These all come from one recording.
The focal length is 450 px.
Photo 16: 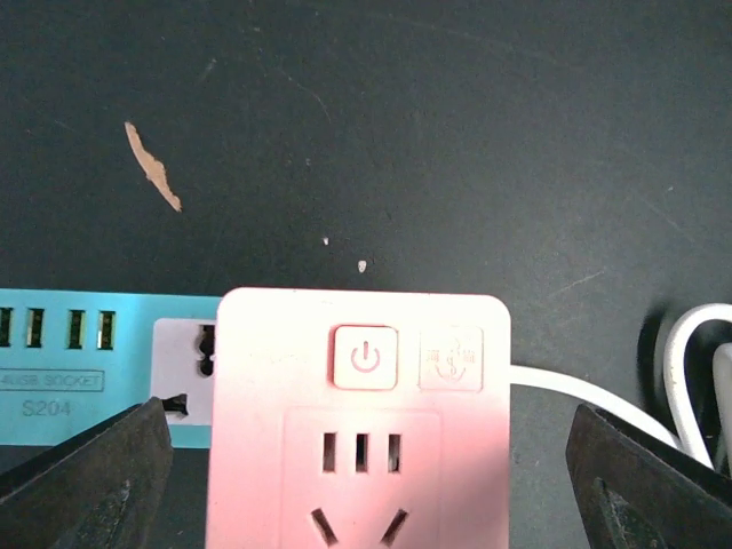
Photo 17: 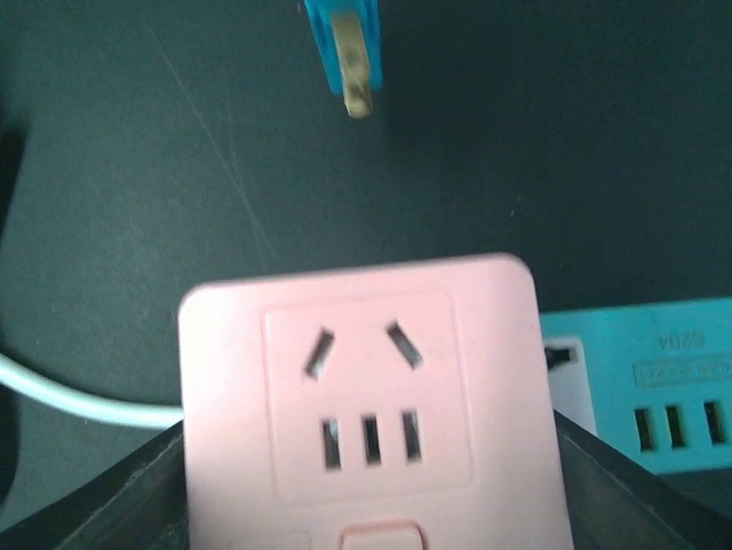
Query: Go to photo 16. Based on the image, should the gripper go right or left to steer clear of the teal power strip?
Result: right
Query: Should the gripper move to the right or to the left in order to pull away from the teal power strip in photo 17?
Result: left
